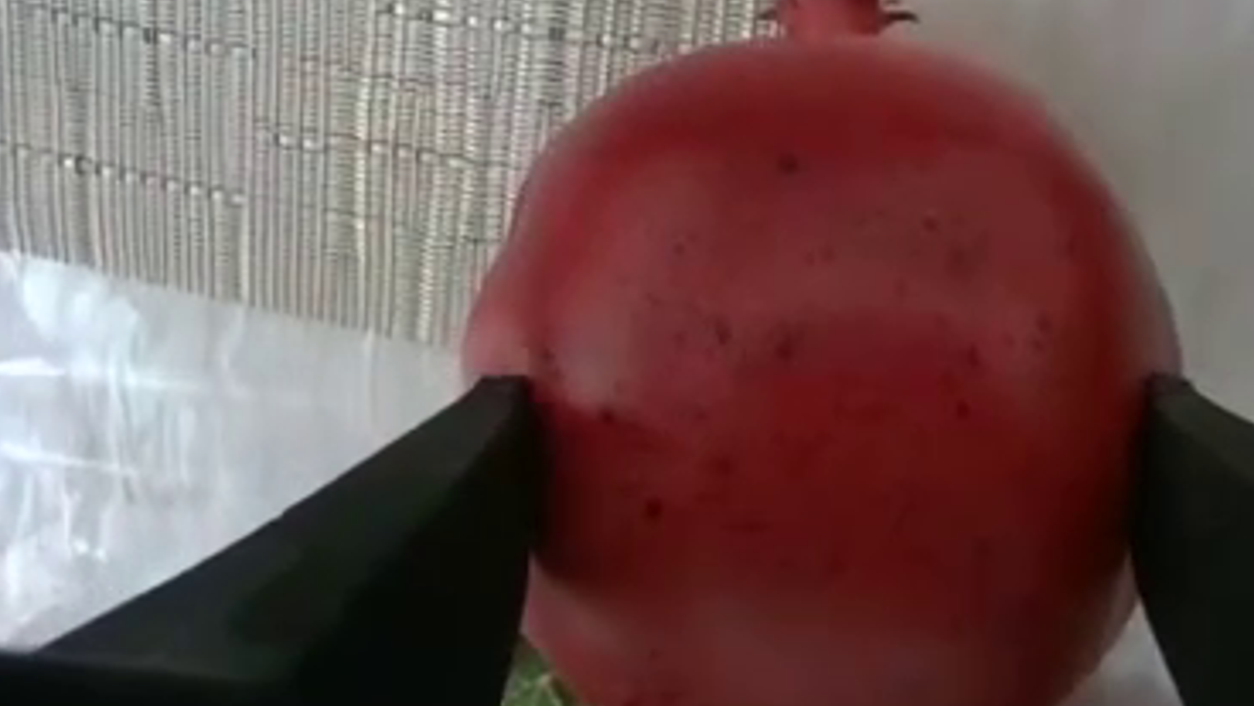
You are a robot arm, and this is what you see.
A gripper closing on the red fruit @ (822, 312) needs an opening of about 0.069 m.
